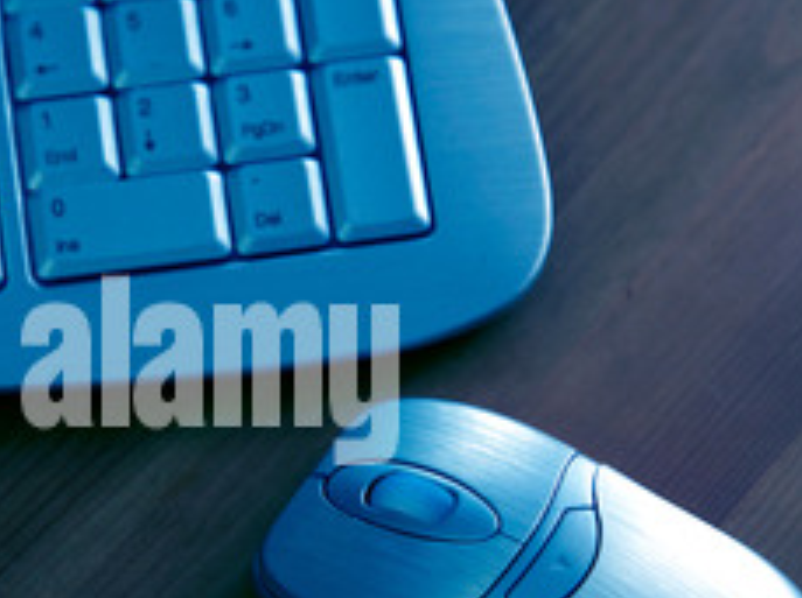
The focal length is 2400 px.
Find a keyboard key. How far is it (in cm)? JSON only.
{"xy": [120, 218], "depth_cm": 44.4}
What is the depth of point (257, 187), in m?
0.443
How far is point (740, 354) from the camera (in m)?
0.454
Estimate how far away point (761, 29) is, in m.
0.471
